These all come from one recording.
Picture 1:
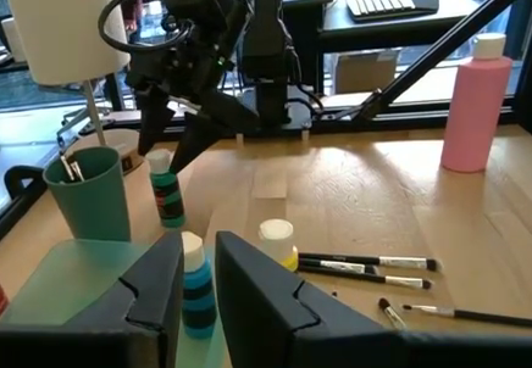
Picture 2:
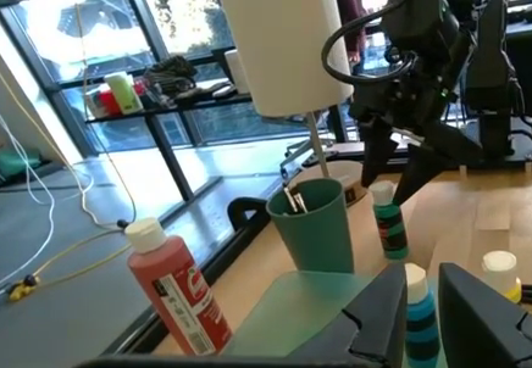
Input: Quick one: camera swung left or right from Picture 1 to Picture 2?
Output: left
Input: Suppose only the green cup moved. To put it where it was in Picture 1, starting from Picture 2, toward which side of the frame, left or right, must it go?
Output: left
